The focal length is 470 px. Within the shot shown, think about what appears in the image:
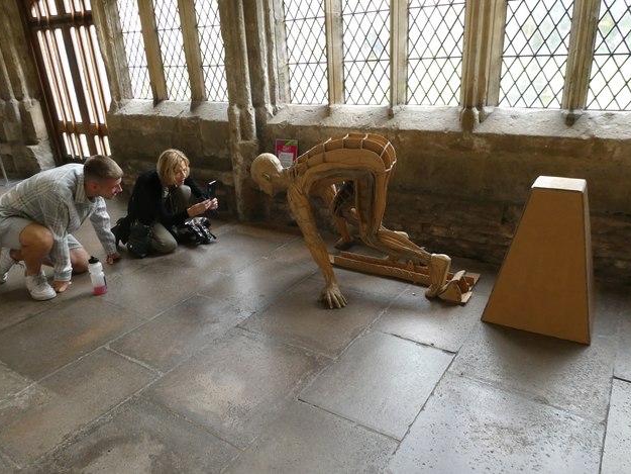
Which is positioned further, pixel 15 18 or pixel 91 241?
pixel 15 18

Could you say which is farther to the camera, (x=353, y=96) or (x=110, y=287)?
(x=353, y=96)

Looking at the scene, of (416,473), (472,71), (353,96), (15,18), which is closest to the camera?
(416,473)

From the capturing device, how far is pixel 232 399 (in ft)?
8.64

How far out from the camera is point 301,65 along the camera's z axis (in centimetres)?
518

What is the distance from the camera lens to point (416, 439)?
2.29 m

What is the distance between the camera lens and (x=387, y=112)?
15.0 feet

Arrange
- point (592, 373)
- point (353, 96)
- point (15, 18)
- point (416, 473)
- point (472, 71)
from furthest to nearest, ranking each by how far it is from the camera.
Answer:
point (15, 18)
point (353, 96)
point (472, 71)
point (592, 373)
point (416, 473)

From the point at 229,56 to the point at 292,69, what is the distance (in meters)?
0.70

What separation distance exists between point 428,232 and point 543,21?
2.02 m

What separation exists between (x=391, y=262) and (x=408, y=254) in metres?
0.52

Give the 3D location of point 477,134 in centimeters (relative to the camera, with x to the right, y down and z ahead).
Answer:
(140, -88, 403)

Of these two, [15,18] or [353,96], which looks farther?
[15,18]

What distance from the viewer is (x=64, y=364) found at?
119 inches

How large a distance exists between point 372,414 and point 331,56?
11.9ft

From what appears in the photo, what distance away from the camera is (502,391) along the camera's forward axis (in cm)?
259

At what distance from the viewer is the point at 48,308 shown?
12.3ft

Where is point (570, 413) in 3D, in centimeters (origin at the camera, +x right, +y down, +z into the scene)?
(132, 91, 240)

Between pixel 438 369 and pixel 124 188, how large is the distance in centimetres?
572

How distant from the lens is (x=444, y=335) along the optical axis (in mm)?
3159

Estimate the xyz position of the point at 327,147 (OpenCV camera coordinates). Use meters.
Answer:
(0.09, -0.63, 3.28)

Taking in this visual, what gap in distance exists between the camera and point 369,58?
4.69 m

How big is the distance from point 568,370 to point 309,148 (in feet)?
10.8
